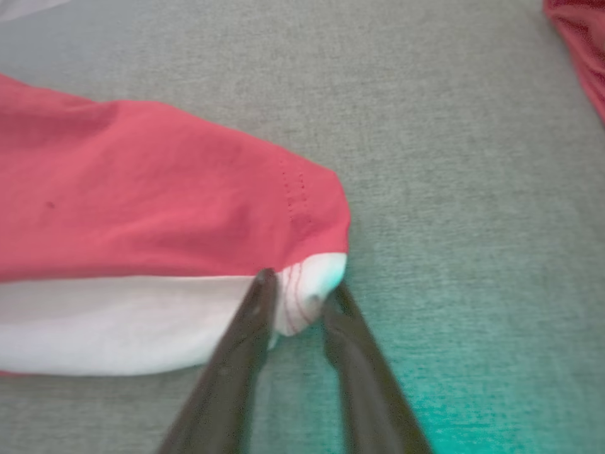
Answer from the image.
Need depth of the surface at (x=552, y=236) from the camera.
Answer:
10.1 cm
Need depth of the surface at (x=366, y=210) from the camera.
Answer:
11.1 cm
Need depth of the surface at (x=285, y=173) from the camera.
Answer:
10.1 cm
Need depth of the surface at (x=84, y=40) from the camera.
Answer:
19.1 cm
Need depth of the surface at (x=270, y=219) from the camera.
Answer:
9.8 cm
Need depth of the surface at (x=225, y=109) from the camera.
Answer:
14.0 cm
